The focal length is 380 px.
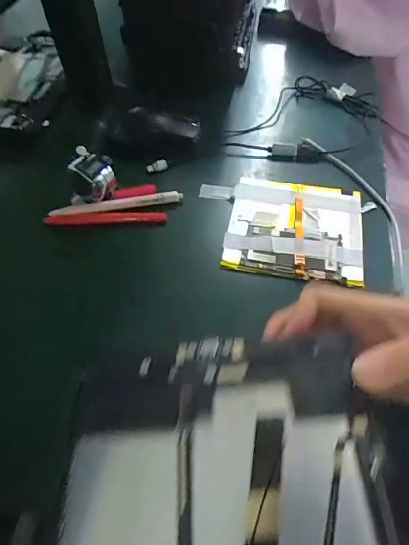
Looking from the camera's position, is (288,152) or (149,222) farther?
(288,152)

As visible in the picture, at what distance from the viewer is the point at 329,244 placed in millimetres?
363

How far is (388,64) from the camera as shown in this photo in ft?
2.024

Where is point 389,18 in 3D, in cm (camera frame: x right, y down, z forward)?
(27.8, -38.1, 57.6)

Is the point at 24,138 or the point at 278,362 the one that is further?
the point at 24,138

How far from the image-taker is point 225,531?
6.23 inches

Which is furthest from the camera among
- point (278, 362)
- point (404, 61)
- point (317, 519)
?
point (404, 61)

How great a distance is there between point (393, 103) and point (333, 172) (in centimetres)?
36.3

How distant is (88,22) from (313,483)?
0.511 metres

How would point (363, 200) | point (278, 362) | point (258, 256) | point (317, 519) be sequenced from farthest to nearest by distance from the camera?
point (363, 200) > point (258, 256) > point (278, 362) > point (317, 519)

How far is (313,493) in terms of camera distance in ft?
0.536

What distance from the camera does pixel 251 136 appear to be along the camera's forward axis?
47.5 centimetres

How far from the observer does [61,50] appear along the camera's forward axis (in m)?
0.454

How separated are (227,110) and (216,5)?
0.125 meters

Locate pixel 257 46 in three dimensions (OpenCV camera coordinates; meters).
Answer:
(0.090, -0.382, 0.647)

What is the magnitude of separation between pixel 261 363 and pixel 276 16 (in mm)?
666

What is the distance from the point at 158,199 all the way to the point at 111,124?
155mm

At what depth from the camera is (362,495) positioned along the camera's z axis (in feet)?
0.524

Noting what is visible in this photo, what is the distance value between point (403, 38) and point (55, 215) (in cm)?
59.9

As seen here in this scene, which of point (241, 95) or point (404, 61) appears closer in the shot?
point (241, 95)

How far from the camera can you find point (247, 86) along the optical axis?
0.550 meters

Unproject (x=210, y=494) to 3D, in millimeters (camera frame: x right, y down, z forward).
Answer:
(3, 97, 167)

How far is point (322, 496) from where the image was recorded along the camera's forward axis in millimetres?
162
